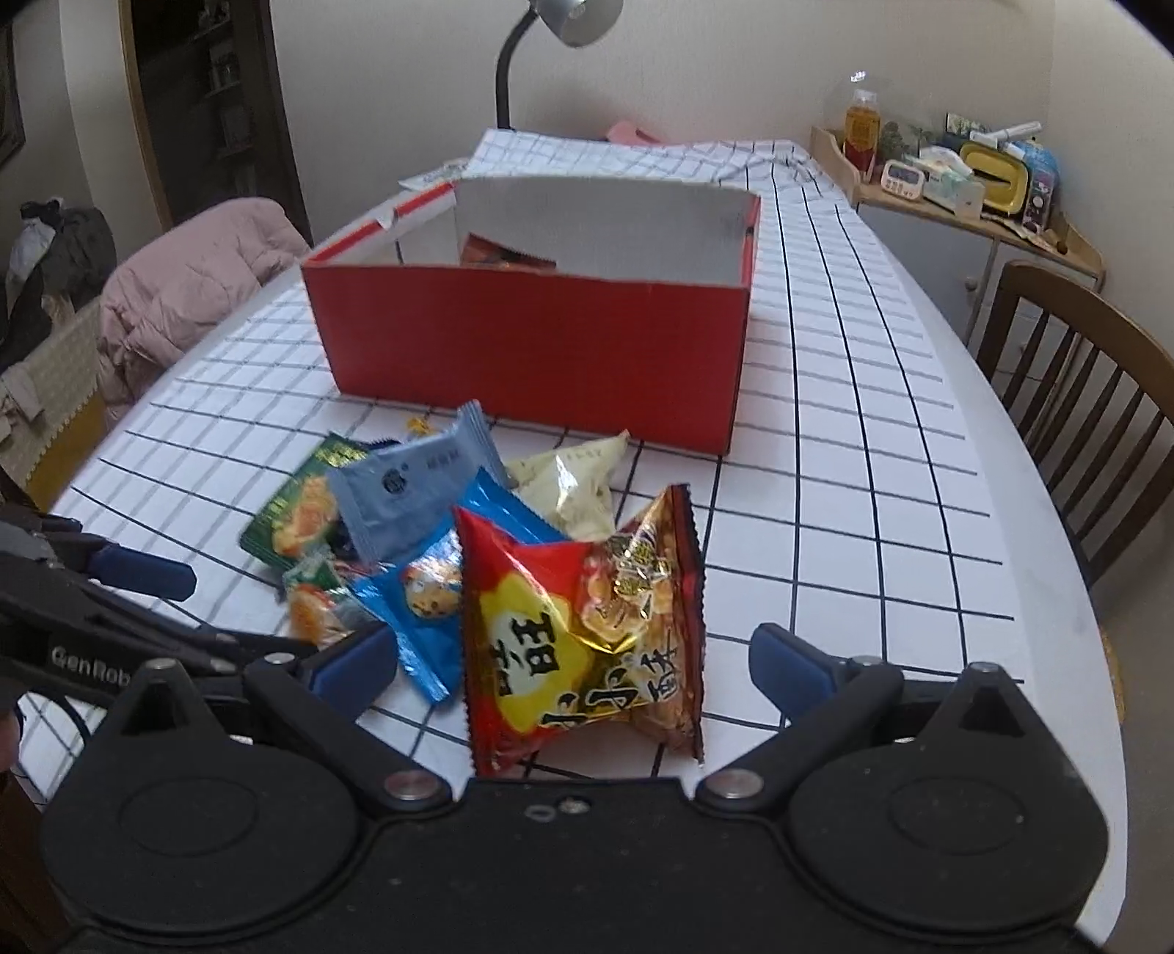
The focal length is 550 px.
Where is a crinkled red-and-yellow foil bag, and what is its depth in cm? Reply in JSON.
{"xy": [577, 634], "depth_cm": 16.4}
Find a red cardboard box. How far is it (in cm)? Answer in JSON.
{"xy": [633, 336], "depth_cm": 26.8}
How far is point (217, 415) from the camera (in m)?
0.375
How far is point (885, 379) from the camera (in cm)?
37.1
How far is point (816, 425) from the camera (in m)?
0.331
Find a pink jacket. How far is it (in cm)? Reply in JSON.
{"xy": [185, 282], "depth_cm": 84.8}
